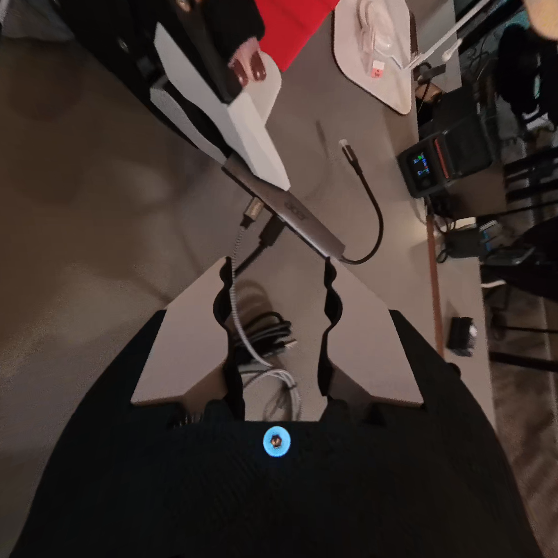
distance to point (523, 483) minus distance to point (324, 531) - 203.6 cm
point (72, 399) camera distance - 16.0 cm
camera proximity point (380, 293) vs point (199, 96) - point (199, 96)
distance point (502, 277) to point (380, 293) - 191.1 cm
